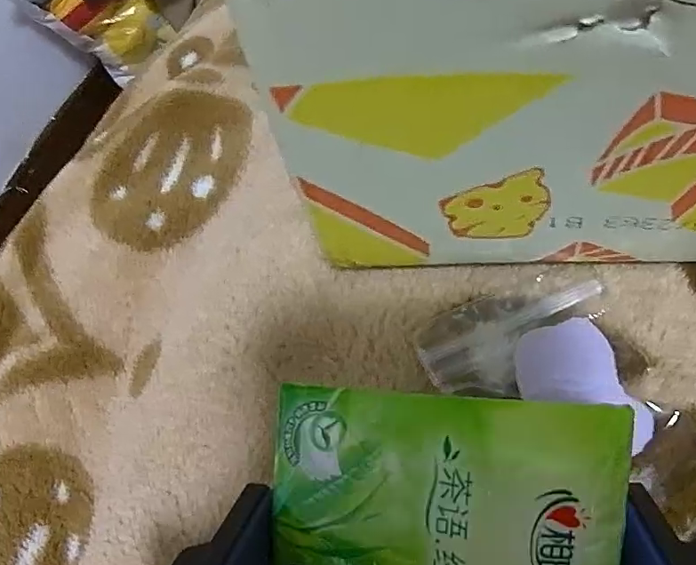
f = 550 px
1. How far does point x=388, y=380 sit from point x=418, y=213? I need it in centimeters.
5 cm
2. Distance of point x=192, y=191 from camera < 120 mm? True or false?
false
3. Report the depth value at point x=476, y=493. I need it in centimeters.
9 cm
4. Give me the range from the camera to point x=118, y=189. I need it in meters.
0.24 m
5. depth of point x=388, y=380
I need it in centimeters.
15 cm
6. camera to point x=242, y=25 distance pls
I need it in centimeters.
10 cm
